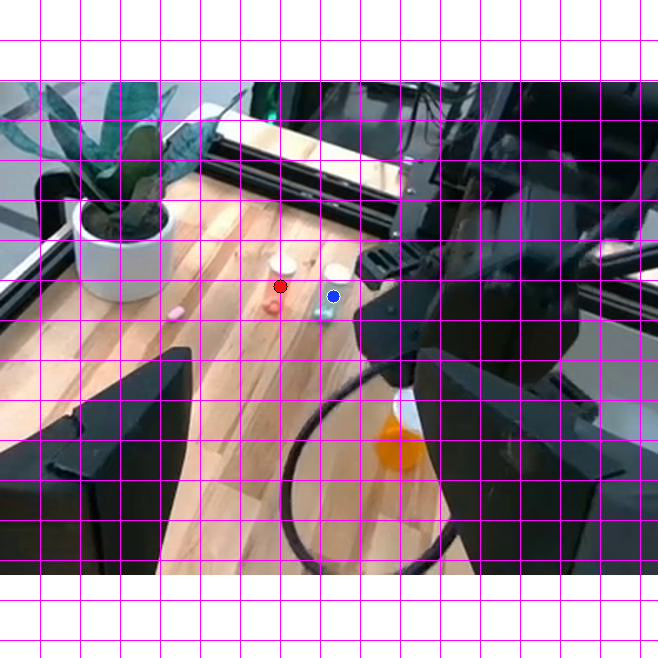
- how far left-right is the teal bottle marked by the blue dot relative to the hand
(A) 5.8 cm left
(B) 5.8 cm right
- B
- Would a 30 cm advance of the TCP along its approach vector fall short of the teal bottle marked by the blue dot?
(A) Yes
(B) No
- A
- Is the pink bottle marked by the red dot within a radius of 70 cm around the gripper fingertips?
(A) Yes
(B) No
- A
